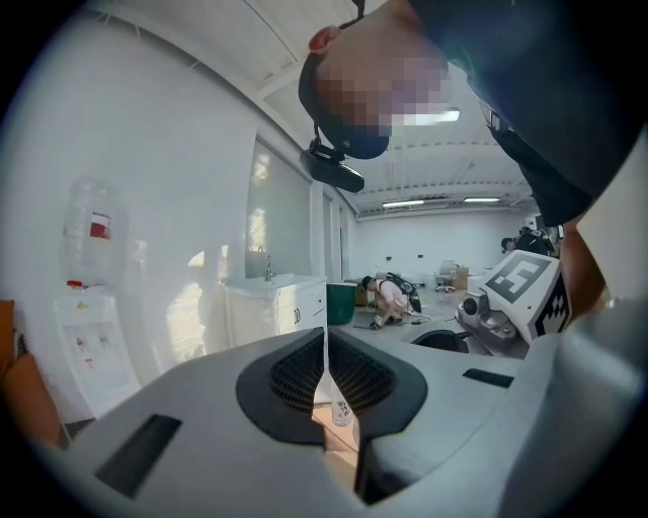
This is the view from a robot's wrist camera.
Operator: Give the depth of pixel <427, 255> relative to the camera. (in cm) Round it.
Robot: 445 centimetres from the camera.
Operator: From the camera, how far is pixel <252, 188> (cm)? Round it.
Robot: It's roughly 167 centimetres from the lens.
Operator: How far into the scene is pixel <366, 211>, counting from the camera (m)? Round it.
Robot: I'd estimate 5.13 metres.
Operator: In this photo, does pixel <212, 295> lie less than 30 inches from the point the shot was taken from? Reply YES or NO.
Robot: NO.
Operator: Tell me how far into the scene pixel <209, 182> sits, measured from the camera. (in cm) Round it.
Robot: Approximately 103 centimetres.
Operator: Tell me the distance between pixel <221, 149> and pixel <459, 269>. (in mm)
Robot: I get 5903 millimetres.
